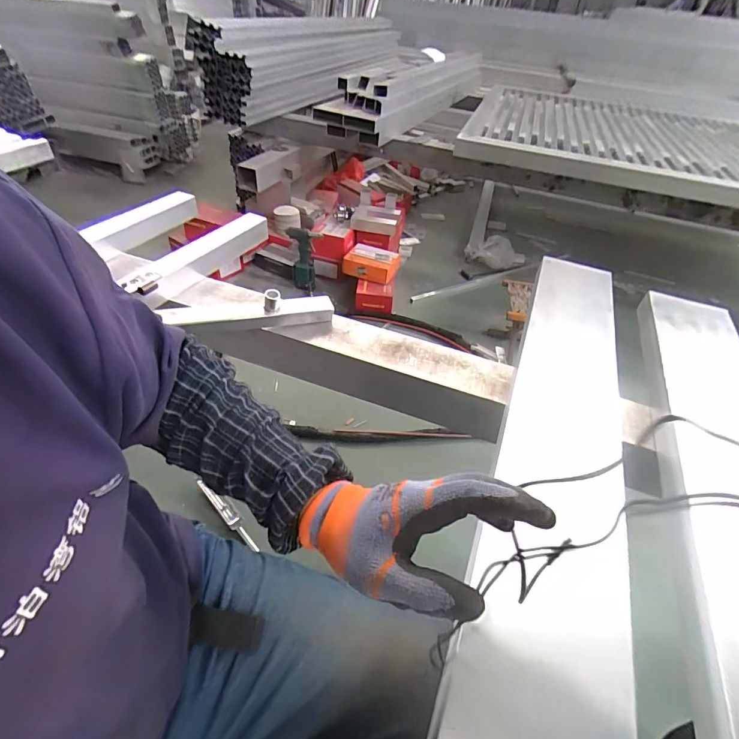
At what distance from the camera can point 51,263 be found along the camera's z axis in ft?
0.669

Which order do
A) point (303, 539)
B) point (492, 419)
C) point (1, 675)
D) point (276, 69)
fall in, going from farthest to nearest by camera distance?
point (276, 69), point (492, 419), point (303, 539), point (1, 675)

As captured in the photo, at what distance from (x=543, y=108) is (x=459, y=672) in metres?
2.817

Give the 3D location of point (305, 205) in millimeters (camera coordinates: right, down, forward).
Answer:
(-315, -805, 1998)

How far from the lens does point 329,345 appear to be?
0.725 meters

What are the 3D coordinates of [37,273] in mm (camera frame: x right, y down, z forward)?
(-159, -46, 196)

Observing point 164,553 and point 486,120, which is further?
point 486,120

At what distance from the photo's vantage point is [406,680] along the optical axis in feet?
1.306

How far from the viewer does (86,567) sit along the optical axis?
229 mm

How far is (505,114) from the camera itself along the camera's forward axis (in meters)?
2.161

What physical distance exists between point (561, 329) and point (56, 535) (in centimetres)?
74.5

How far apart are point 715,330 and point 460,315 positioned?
982 mm

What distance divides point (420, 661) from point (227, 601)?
0.665 feet

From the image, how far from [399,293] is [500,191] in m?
1.312

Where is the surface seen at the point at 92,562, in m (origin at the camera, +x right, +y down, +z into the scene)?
(-0.159, 0.111, 0.234)

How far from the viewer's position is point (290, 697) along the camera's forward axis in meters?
0.398

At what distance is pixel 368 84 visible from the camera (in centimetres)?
169.4

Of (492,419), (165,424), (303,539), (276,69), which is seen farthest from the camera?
(276,69)

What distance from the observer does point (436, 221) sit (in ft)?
7.675

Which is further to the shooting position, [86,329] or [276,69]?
[276,69]

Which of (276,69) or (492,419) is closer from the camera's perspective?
(492,419)

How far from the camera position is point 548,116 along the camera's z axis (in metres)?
2.352

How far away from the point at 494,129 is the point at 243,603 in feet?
6.545
